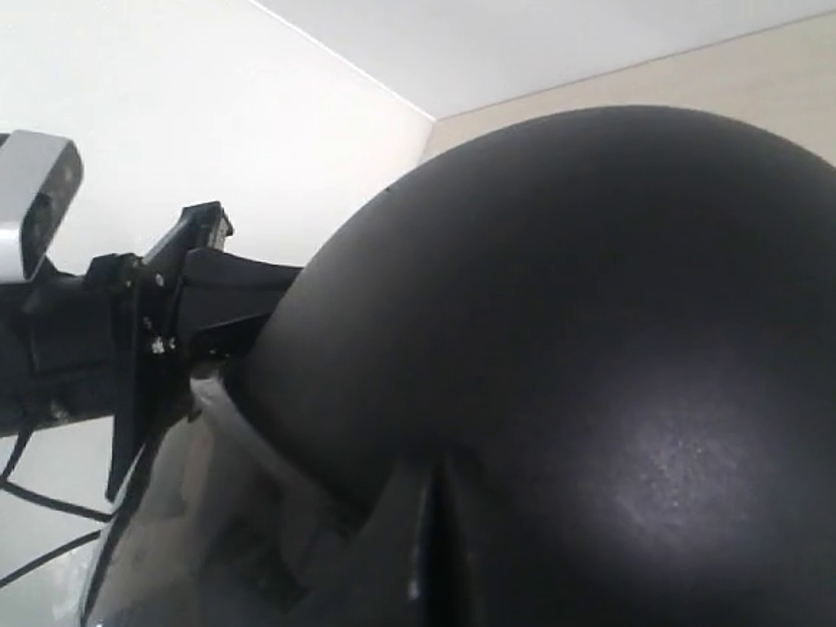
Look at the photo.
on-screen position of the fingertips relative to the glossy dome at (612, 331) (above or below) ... below
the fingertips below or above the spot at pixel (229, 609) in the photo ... above
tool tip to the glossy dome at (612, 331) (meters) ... 0.042
